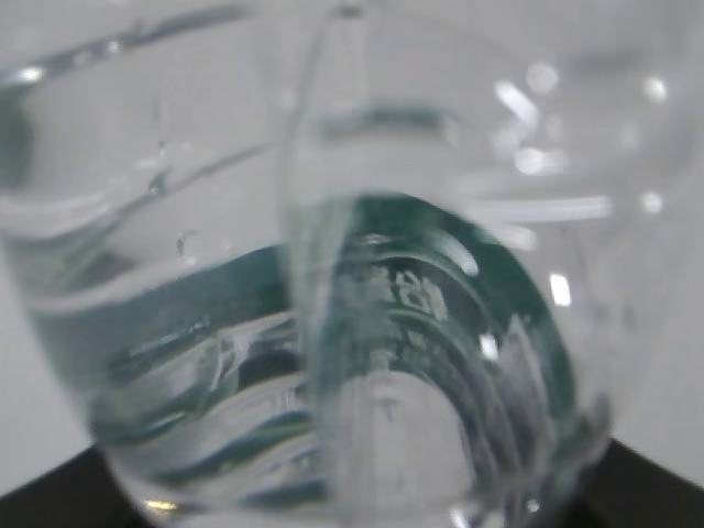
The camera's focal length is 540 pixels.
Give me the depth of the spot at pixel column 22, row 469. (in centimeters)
27.1 cm

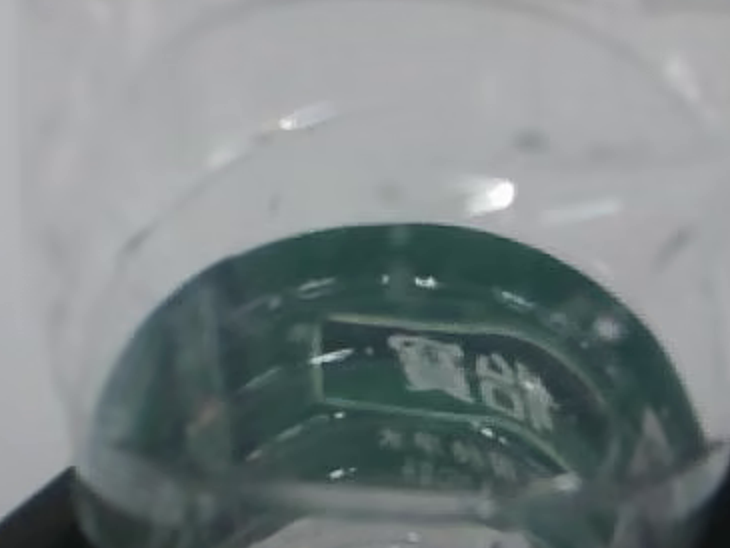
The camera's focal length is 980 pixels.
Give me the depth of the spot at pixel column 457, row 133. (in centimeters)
28.3 cm

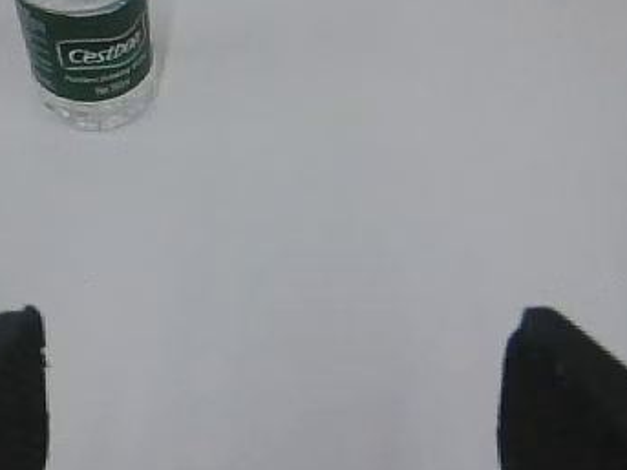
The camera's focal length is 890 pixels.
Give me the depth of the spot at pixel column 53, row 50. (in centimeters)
38.2 cm

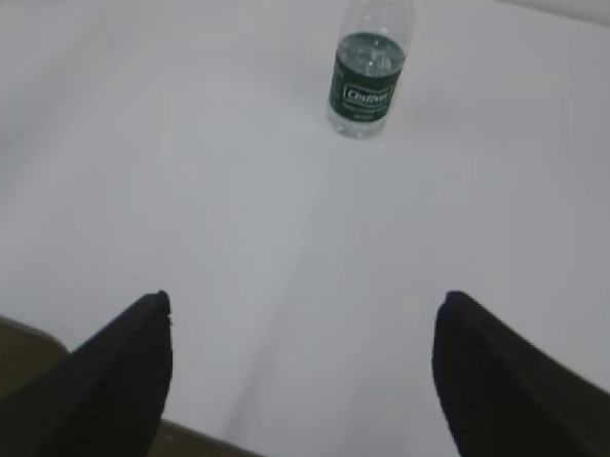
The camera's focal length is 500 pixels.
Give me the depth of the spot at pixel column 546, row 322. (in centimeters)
38.3 cm

